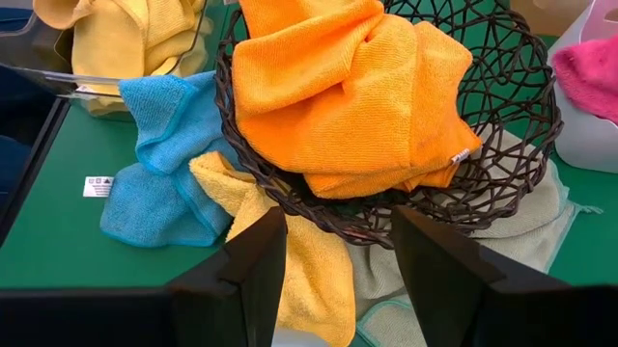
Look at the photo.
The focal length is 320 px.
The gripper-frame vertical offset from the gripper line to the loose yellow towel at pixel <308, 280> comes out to 139 millimeters down.
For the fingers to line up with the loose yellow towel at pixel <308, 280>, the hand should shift 11 millimeters left.
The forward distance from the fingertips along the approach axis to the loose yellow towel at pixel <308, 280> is 142 millimeters.
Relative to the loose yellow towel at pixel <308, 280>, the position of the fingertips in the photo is higher.
